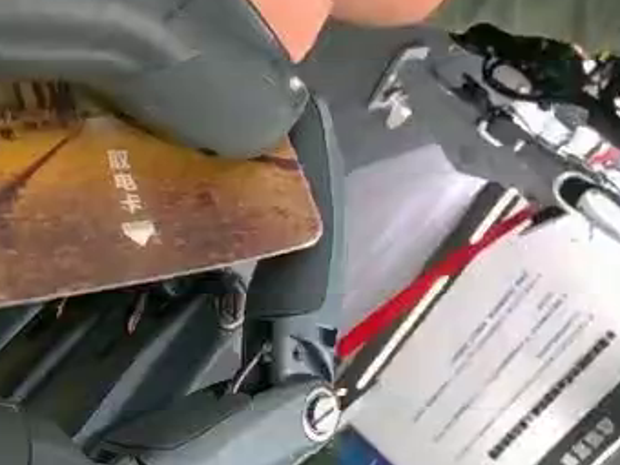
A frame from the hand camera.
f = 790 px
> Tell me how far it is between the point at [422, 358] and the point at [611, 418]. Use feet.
Estimated: 5.7 feet.
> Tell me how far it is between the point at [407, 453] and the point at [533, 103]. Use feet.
Estimated: 20.4 feet.
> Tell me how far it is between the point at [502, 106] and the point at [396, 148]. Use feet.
Estimated: 7.8 feet.
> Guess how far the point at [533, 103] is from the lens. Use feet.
Approximately 6.6 feet.
